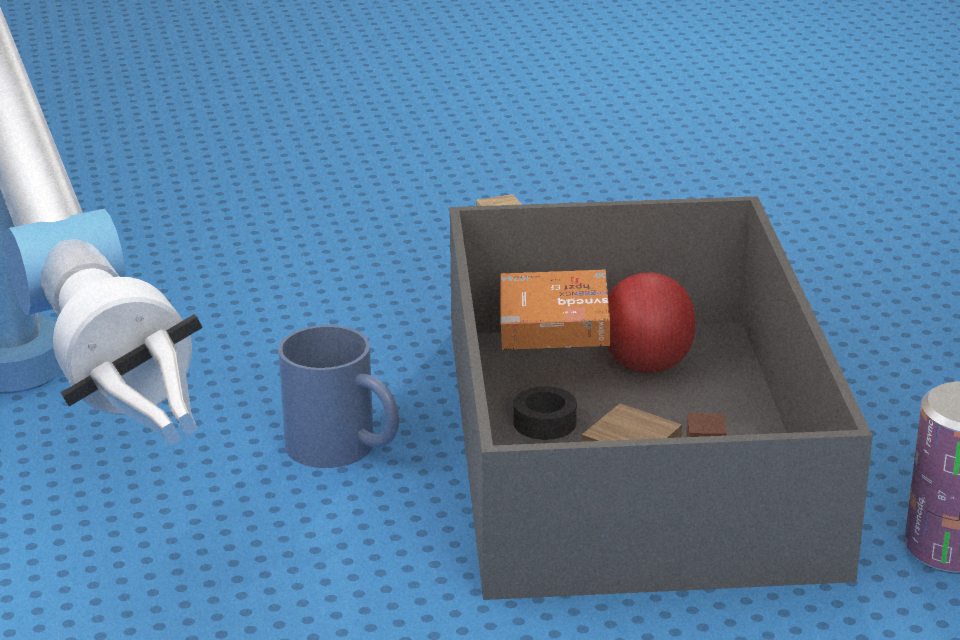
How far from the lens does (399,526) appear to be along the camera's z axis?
1361mm

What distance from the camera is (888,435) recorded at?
146.7 cm

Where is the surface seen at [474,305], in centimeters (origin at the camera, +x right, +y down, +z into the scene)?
(-0.5, -1.2, 159.7)

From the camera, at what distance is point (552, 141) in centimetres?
198.5

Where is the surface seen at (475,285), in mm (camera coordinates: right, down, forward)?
(-4, -29, 1588)

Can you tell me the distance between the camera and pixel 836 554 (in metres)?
1.286

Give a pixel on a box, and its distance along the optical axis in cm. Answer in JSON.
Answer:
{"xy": [554, 309], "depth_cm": 148.3}

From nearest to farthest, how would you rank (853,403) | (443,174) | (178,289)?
(853,403) < (178,289) < (443,174)

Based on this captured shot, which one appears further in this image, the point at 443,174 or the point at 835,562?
the point at 443,174

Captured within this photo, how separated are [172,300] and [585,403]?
1.330ft

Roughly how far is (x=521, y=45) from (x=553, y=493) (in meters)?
1.091

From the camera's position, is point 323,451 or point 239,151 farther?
point 239,151

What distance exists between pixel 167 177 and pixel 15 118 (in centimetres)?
55.5

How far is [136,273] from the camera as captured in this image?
1720 millimetres

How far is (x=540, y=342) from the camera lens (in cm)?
148.4

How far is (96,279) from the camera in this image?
4.096 ft

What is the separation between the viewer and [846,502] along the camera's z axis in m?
1.266

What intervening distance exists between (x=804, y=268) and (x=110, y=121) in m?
0.789
